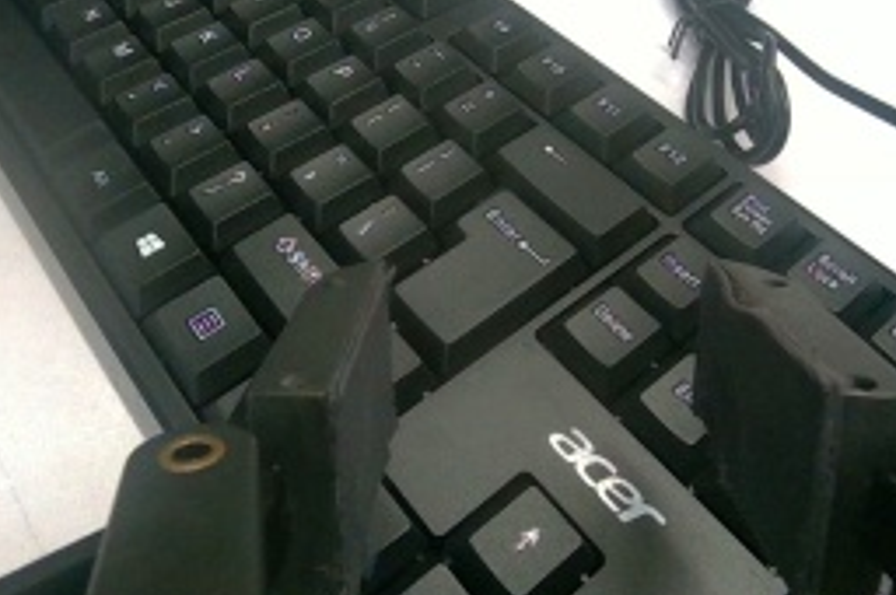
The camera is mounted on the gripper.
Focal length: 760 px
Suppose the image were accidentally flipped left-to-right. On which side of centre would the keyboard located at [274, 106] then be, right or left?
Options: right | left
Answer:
right
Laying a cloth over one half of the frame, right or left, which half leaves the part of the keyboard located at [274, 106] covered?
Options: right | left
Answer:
left
